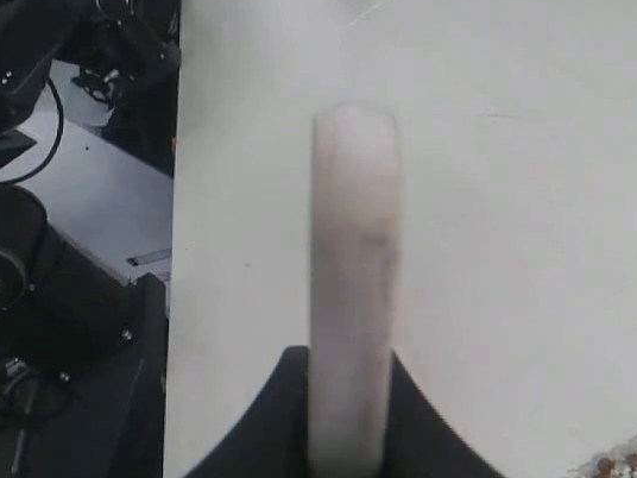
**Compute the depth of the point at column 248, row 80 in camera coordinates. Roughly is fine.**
34 in.

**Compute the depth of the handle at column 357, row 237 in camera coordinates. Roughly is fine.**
3 in.

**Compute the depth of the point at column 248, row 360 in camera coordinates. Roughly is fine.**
18 in.

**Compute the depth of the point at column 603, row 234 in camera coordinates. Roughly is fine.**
14 in.

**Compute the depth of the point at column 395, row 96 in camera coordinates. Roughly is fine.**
24 in.

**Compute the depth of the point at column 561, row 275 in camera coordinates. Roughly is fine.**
14 in.

